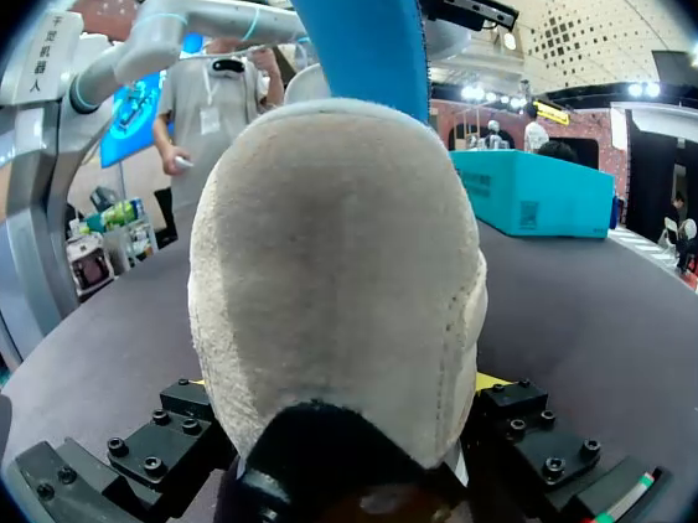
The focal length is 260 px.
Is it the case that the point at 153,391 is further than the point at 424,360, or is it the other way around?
the point at 153,391

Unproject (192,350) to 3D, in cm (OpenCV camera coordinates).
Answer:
(-11.5, 6.3, 15.9)

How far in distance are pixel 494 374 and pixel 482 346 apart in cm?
2.7

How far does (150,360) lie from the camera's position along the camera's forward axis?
5.69 inches

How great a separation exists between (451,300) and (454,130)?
5593mm

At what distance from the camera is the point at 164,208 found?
4.545ft

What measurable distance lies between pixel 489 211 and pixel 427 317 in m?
0.46

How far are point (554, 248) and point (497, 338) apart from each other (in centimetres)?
27.6

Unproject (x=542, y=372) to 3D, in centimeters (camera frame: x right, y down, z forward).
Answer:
(11.9, 6.6, 11.7)

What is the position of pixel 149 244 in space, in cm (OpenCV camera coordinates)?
(-193.8, -19.1, 199.4)

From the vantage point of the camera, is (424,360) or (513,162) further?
(513,162)

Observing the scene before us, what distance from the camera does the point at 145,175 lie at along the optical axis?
1.96 m

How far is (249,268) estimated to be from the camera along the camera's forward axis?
50mm

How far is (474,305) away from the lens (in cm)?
5.5

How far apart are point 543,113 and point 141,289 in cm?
657.3

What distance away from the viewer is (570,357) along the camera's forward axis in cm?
12.0

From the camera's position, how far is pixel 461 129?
4.45 m

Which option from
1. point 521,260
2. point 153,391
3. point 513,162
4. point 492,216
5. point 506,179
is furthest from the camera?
point 492,216

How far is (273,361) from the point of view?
0.05 m

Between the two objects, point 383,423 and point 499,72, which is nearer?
point 383,423

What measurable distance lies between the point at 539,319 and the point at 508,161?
0.29m

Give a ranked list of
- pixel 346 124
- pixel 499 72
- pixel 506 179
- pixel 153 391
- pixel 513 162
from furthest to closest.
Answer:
1. pixel 499 72
2. pixel 506 179
3. pixel 513 162
4. pixel 153 391
5. pixel 346 124

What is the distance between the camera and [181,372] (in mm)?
137
